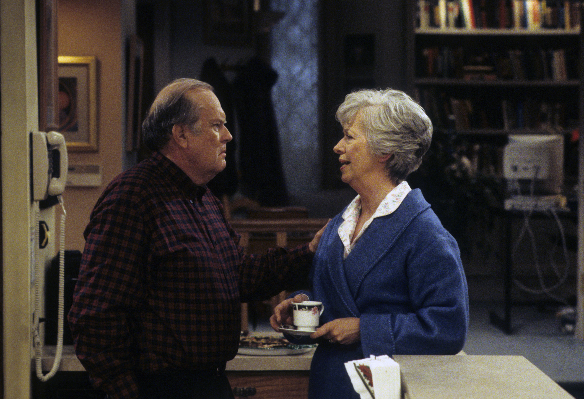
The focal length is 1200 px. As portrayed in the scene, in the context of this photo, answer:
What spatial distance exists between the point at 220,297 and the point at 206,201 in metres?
0.47

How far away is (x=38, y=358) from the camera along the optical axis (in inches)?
158

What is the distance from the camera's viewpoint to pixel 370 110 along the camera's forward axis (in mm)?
3127

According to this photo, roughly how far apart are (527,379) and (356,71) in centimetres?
931

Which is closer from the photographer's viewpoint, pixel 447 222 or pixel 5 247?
pixel 5 247

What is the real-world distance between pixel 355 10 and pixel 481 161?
6.31 ft

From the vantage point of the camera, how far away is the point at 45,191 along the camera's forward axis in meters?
3.96

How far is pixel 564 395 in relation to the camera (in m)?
2.02

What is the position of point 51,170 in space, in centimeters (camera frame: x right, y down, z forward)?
(-83, -10, 411)

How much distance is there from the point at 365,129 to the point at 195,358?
0.74 m

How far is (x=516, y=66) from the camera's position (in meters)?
11.6

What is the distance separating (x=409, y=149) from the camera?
3.11 m

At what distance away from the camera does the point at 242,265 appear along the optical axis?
3652mm

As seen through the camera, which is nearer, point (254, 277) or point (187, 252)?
point (187, 252)

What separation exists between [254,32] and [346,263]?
7.89 meters

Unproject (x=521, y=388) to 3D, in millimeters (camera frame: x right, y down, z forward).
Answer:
(406, 333, 2117)

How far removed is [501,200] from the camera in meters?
10.6

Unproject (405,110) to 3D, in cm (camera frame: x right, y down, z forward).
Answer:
(29, -23, 308)

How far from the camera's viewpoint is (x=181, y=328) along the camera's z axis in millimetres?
2982

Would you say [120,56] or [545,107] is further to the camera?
[545,107]

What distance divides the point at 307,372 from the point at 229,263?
40.2 inches

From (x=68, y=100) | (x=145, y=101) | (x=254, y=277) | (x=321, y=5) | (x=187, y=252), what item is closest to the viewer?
(x=187, y=252)

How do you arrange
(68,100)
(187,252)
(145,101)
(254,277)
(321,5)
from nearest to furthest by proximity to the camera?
1. (187,252)
2. (254,277)
3. (68,100)
4. (145,101)
5. (321,5)
